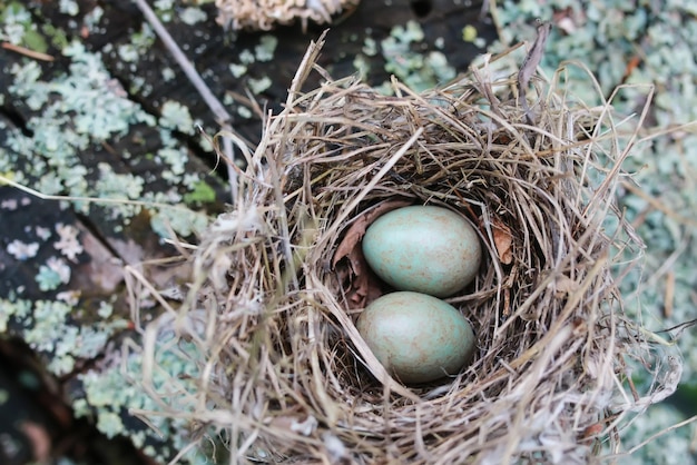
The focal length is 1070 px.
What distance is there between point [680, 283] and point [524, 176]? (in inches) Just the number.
3.7

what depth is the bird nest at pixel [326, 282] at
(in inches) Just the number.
10.7

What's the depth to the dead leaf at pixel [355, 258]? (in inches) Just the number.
11.1

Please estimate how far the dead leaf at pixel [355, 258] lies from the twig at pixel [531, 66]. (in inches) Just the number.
2.7

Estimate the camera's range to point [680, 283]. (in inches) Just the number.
13.1

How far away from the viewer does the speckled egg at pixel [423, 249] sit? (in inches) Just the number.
10.5

